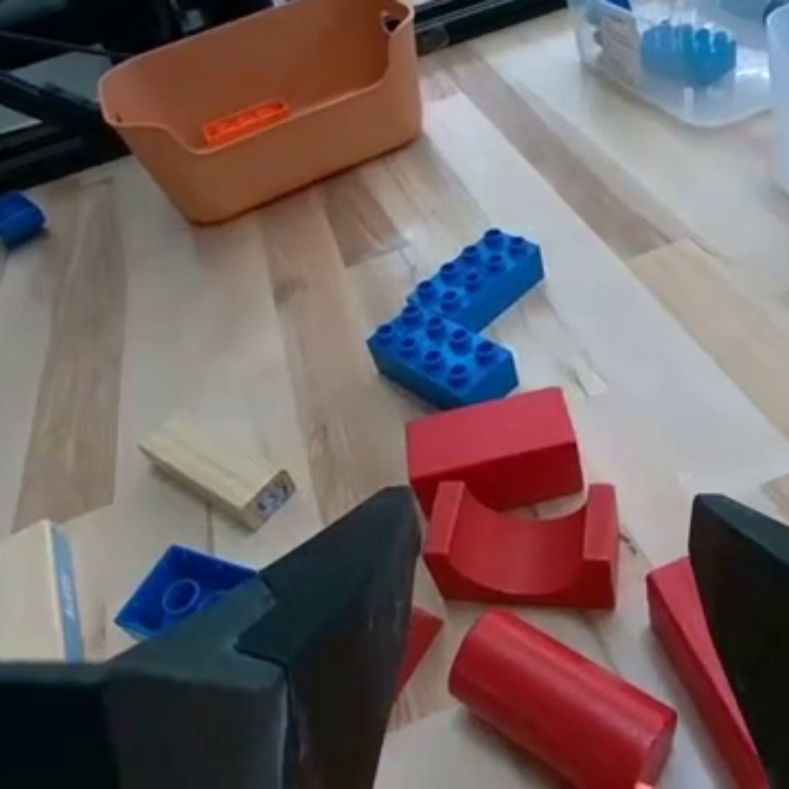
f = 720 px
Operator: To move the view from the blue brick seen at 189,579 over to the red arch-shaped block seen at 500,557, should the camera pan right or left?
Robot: Right.
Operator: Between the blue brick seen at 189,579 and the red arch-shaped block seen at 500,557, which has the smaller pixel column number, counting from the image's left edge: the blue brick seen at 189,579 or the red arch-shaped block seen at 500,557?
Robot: The blue brick.
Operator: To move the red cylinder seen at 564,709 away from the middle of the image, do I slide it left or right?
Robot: Right.
